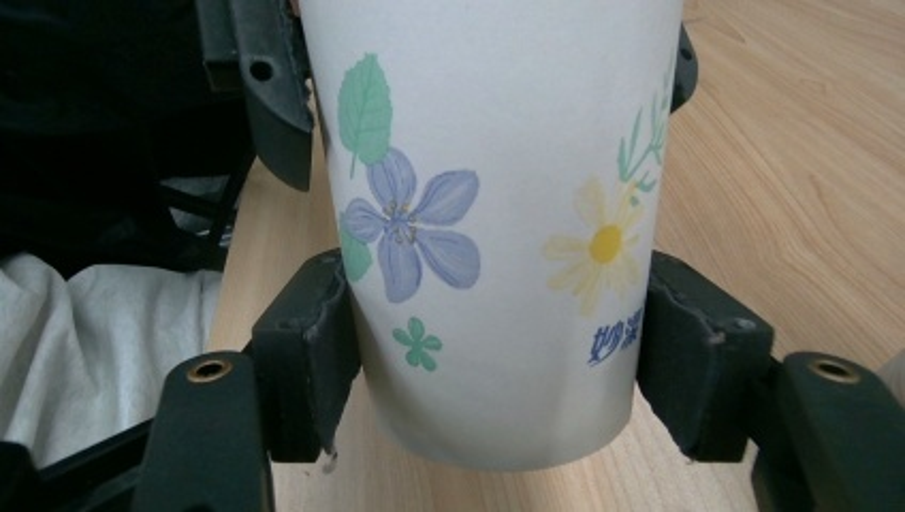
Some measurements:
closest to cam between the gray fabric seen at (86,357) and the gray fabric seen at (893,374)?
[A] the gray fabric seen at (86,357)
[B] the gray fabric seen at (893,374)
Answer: [B]
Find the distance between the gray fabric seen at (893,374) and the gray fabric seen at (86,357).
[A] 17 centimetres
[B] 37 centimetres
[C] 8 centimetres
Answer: [B]
